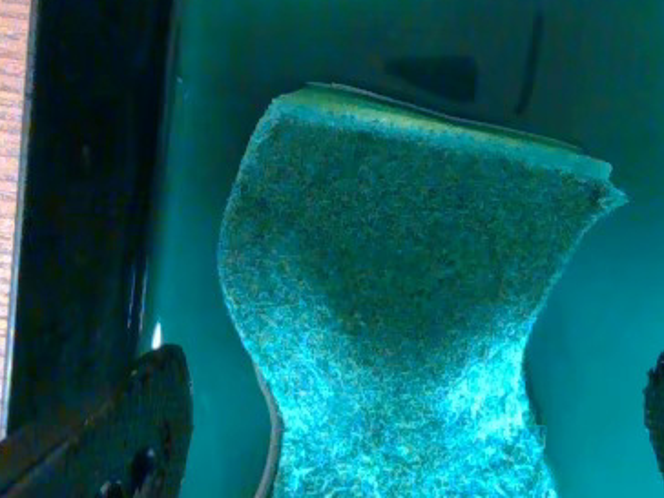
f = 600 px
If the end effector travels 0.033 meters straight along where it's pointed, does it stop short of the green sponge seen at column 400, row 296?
no
